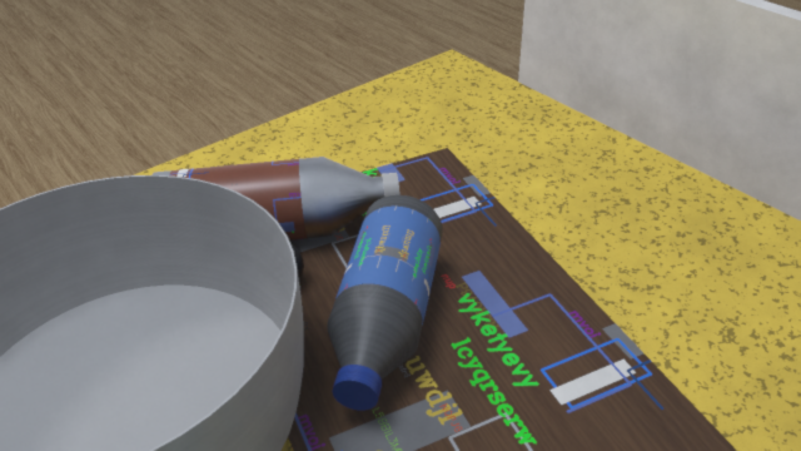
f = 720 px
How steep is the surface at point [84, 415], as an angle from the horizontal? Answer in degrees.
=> 0
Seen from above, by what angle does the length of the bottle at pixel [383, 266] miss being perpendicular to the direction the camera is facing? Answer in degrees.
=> 79
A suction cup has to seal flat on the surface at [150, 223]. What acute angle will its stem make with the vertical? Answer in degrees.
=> 86
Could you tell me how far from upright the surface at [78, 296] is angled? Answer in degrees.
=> 14
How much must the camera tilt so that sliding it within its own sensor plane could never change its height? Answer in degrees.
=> 51
